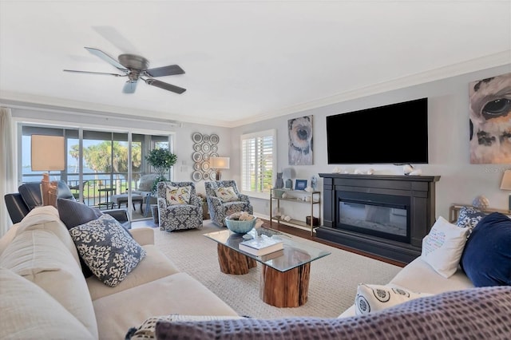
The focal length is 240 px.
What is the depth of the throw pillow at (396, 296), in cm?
81.6
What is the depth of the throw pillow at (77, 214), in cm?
170.7
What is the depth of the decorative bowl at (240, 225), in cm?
262.1
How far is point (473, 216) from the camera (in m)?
1.893
